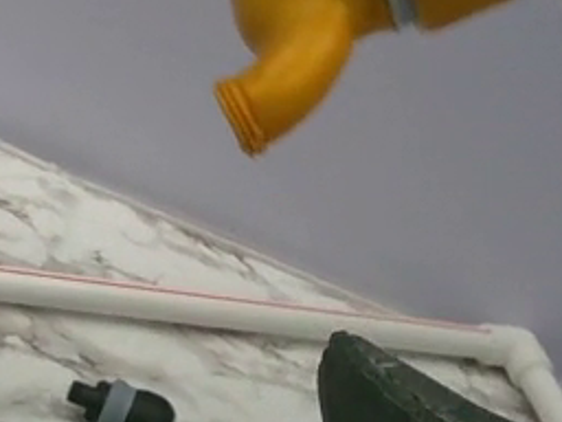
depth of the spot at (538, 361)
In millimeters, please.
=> 809 millimeters
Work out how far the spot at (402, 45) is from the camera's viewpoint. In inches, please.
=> 28.7 inches
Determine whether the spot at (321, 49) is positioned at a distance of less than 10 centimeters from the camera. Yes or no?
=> no
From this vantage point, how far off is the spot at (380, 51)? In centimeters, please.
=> 73.5 centimeters
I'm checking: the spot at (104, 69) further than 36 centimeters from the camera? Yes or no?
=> yes
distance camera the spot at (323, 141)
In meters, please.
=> 0.780 meters
